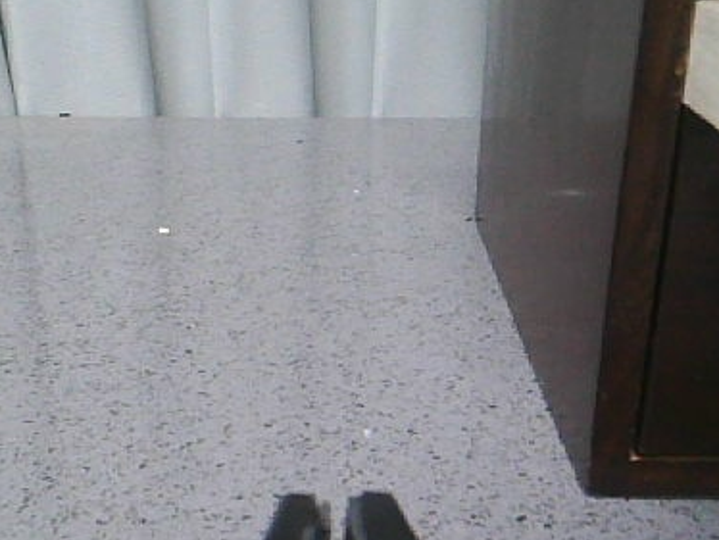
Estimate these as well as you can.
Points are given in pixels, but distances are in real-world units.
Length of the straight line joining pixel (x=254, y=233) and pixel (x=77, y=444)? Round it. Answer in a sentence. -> The straight-line distance between pixel (x=254, y=233) and pixel (x=77, y=444) is 8 inches.
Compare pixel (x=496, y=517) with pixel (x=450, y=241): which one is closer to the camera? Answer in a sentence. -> Between pixel (x=496, y=517) and pixel (x=450, y=241), the one closer to the camera is pixel (x=496, y=517).
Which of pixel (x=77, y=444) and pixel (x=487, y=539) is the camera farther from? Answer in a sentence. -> Between pixel (x=77, y=444) and pixel (x=487, y=539), the greater distance from the camera belongs to pixel (x=77, y=444).
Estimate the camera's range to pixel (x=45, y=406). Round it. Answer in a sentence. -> The camera sees pixel (x=45, y=406) at a depth of 13 inches.
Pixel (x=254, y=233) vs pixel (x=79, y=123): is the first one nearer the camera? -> Yes
